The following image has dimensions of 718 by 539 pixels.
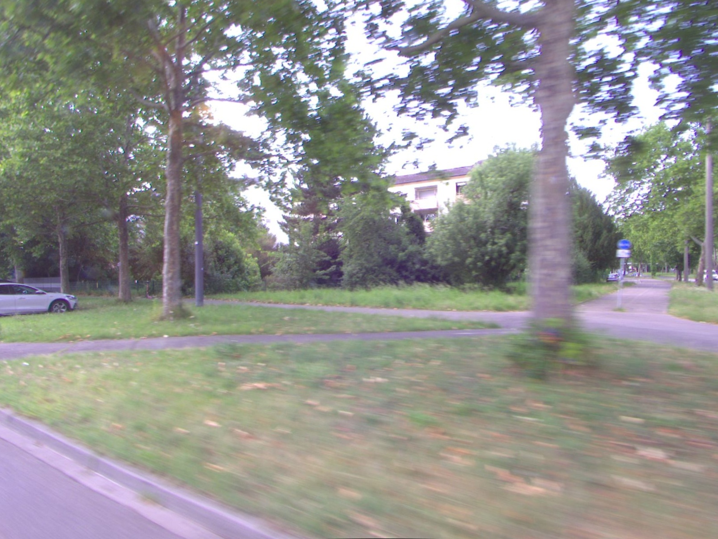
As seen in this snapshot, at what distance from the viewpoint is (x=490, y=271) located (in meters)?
25.6

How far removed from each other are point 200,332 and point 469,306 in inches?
434

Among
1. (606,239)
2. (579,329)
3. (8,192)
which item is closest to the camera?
(579,329)

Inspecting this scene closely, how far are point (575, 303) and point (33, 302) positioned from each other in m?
21.7

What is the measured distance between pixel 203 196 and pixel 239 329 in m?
13.9

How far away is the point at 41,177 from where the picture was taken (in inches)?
710

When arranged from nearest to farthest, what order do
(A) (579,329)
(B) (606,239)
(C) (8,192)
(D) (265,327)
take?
(A) (579,329) < (D) (265,327) < (C) (8,192) < (B) (606,239)

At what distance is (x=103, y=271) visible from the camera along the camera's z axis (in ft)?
150

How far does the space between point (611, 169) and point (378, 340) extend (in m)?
6.71

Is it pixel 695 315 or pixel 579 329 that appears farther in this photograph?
pixel 695 315

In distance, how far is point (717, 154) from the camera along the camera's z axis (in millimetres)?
8966

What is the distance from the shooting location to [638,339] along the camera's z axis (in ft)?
33.4

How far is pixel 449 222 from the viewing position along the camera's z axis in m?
24.2

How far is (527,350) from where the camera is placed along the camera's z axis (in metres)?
5.53

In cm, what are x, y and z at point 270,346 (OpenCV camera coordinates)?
(-169, 141, 852)

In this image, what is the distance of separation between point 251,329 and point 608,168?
9492mm

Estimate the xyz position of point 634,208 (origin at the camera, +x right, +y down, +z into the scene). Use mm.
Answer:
(26177, -5551, 40791)

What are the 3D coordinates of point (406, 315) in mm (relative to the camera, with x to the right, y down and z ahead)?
(1632, 1491, 14969)

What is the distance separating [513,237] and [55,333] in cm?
2012

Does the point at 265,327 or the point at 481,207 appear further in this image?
the point at 481,207

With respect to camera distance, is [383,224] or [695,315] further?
[383,224]

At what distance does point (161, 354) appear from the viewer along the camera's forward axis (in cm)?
782

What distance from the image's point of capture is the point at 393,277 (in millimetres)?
27623
